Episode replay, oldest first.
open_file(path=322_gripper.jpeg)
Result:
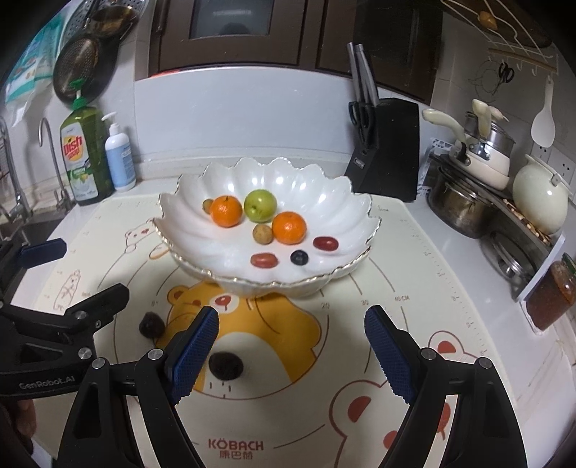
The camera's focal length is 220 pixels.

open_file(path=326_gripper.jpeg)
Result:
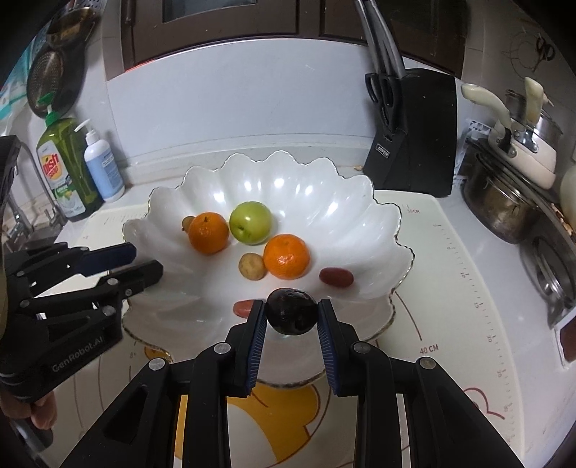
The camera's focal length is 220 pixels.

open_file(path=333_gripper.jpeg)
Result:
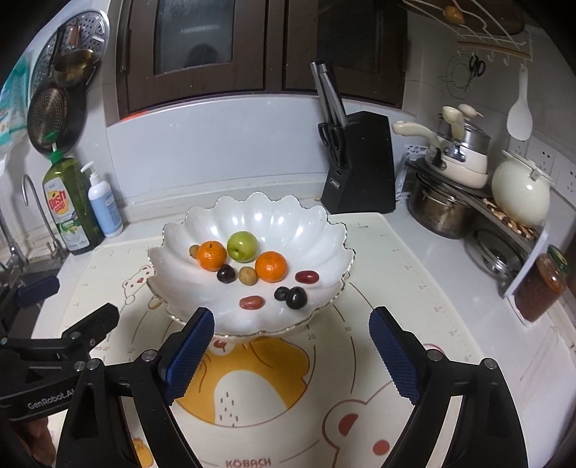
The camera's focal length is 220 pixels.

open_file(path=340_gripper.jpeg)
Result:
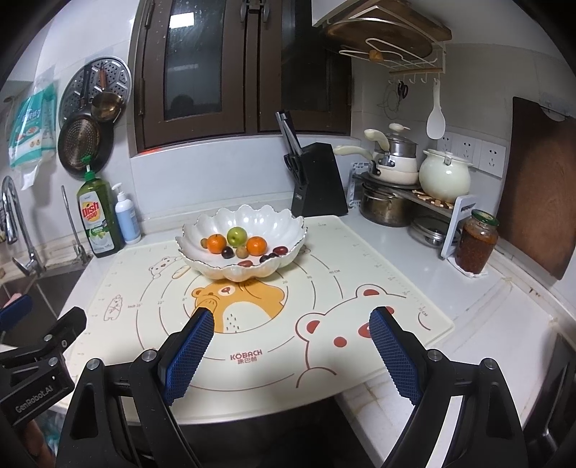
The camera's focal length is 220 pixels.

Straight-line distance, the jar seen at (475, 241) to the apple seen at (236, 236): 56 centimeters.
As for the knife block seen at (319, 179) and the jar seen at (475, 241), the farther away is the knife block.
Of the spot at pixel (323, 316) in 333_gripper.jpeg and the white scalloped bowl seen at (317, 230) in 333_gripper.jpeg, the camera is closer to the spot at pixel (323, 316) in 333_gripper.jpeg.
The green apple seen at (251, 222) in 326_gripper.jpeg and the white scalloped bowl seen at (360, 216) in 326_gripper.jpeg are 12 centimeters apart.
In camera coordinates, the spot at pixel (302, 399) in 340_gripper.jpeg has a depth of 22 centimeters.
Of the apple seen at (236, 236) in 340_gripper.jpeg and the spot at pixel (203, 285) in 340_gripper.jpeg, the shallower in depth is the spot at pixel (203, 285) in 340_gripper.jpeg.
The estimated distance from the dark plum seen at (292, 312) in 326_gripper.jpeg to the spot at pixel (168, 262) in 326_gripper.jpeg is 18 centimeters.
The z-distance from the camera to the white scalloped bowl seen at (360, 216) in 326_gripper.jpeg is 24 centimeters.
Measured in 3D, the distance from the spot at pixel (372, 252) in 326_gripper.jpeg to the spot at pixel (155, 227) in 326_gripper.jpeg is 24 centimeters.
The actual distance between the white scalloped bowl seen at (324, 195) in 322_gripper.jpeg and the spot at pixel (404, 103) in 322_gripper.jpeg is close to 25 centimeters.
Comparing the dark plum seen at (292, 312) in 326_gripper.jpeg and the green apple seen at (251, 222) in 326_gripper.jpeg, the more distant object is the green apple.
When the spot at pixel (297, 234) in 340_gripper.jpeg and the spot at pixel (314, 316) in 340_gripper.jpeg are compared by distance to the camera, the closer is the spot at pixel (314, 316) in 340_gripper.jpeg.
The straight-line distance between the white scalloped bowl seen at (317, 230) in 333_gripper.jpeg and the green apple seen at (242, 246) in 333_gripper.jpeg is 12 centimeters.
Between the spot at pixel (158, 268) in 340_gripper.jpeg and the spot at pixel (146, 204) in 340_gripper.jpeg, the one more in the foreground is the spot at pixel (158, 268) in 340_gripper.jpeg.
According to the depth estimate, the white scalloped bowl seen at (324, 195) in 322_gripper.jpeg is 35 centimeters from the camera.
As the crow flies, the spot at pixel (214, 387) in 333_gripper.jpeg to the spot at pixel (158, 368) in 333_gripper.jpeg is 18 centimeters.
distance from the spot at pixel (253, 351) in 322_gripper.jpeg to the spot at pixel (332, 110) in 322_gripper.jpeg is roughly 48 centimeters
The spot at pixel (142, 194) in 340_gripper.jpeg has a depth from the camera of 56 centimeters.
